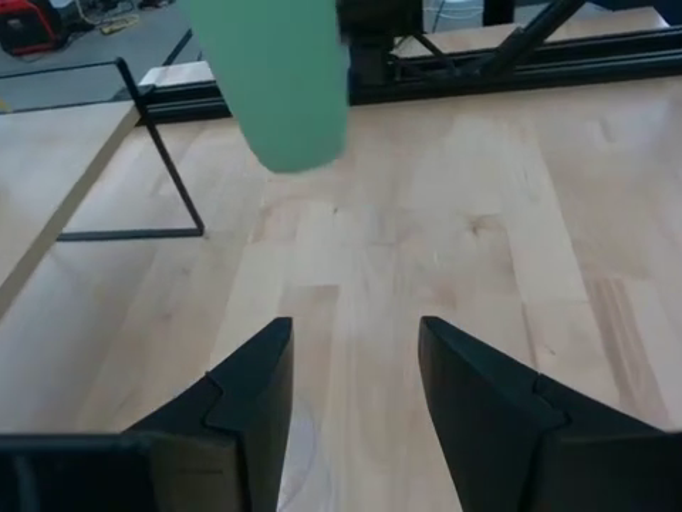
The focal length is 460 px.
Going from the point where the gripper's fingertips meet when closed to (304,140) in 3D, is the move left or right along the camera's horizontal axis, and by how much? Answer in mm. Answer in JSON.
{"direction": "left", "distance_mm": 25}

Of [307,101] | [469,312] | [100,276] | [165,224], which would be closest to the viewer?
[307,101]

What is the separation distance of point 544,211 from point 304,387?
25.7 centimetres

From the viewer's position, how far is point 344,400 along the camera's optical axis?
316mm

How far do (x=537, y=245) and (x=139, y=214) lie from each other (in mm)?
399

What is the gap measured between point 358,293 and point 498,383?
1.004 feet

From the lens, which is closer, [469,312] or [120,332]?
[469,312]

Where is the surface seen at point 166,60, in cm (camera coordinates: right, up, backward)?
(-112.5, 126.2, -290.8)

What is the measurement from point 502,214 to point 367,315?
15.7 centimetres

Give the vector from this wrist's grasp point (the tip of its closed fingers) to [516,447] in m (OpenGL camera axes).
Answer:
(0.021, -0.007, 0.044)

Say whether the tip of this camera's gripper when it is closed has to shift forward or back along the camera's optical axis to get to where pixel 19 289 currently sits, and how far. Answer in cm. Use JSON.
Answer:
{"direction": "forward", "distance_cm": 13.0}

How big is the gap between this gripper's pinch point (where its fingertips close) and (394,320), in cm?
25.0

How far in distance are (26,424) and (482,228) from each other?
15.82 inches

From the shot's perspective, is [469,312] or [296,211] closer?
[469,312]

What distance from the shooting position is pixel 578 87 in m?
0.530

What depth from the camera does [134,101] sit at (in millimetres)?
350

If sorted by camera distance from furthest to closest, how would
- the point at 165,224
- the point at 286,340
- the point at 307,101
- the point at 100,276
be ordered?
1. the point at 165,224
2. the point at 100,276
3. the point at 307,101
4. the point at 286,340

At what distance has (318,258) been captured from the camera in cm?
41.1

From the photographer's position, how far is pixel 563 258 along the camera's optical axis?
37.3cm

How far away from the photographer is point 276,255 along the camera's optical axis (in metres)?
0.421

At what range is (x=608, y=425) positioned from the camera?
2.36 inches

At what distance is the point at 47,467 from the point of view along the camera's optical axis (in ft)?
0.111

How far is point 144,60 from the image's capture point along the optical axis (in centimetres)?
295.7

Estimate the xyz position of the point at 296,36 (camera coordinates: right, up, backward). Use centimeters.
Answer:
(-2.2, 10.8, -22.6)

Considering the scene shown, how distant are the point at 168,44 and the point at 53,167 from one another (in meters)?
3.263

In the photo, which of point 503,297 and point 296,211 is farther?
point 296,211

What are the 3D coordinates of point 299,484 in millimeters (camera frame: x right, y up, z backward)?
(-26, -142, -282)
